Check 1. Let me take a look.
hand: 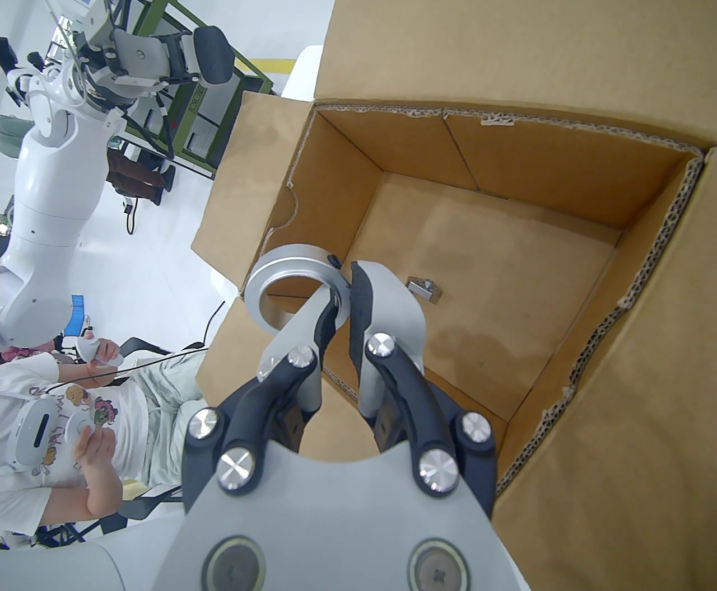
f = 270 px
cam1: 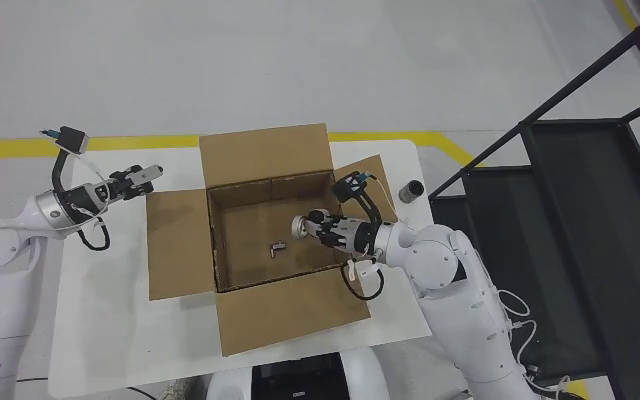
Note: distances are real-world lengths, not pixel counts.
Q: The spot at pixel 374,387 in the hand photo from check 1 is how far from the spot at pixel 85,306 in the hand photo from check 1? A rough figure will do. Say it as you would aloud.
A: four hundred fifty-nine centimetres
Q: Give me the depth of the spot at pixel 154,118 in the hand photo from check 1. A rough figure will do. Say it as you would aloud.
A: one hundred forty-four centimetres
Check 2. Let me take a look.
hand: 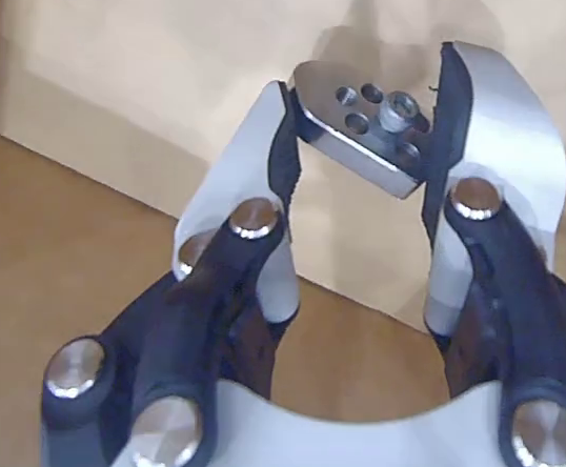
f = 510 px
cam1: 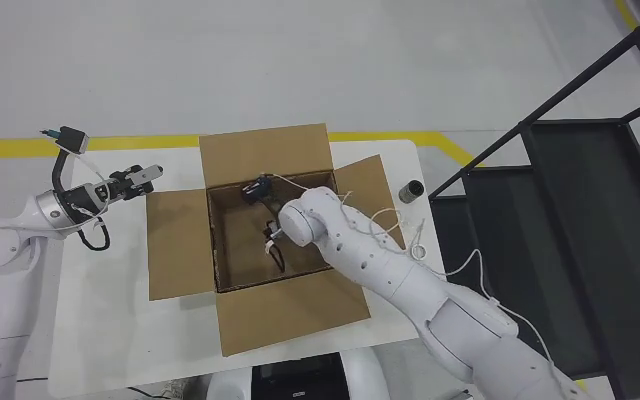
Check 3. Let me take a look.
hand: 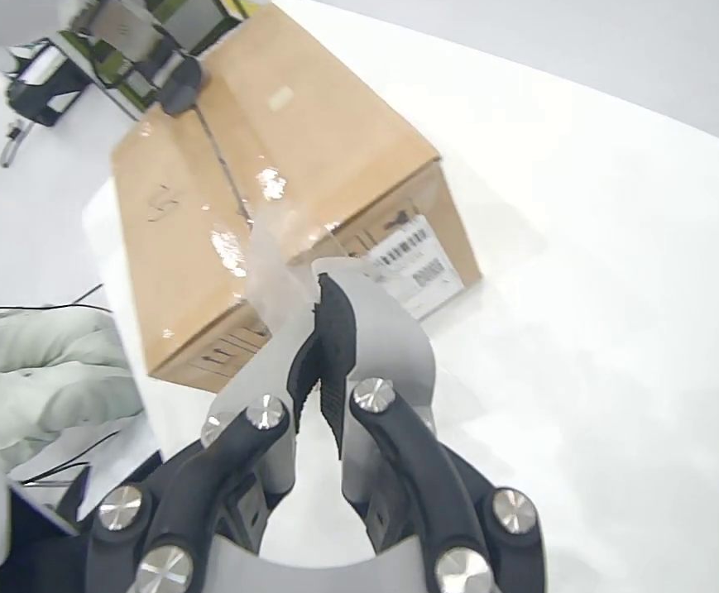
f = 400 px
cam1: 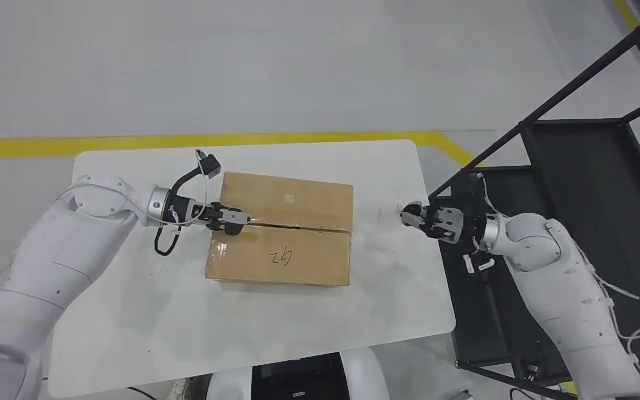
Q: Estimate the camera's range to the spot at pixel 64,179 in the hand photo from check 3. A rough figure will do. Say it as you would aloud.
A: two hundred twenty-two centimetres
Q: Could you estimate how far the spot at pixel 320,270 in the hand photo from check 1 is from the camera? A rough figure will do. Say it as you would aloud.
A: twelve centimetres
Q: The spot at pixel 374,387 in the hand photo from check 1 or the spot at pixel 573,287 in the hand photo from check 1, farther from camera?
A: the spot at pixel 573,287 in the hand photo from check 1
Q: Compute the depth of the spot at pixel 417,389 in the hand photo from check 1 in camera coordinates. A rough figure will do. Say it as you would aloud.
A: eight centimetres
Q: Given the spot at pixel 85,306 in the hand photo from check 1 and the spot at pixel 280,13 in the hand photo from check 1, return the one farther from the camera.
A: the spot at pixel 85,306 in the hand photo from check 1
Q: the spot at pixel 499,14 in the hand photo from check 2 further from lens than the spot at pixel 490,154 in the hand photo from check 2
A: yes
